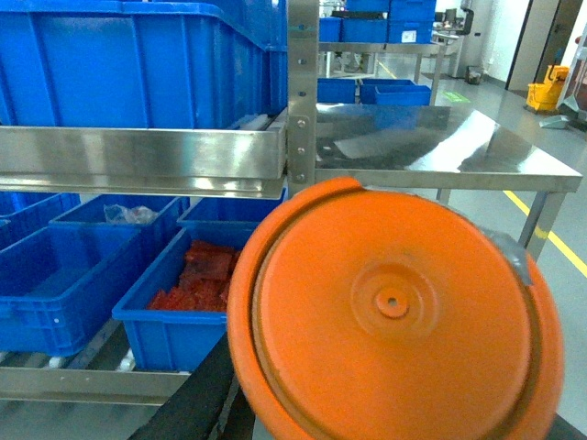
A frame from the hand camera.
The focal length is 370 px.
Q: Say the depth of pixel (24, 37). [metres] Format: JSON
A: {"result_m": 0.474}
Q: I need to know: is the orange cap near (394, 316) over 0.03 metres from the camera? Format: JSON
A: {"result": true}
Q: How far do you reckon the orange cap near (394, 316) is from pixel (95, 208), in metres? Format: JSON
A: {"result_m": 1.575}
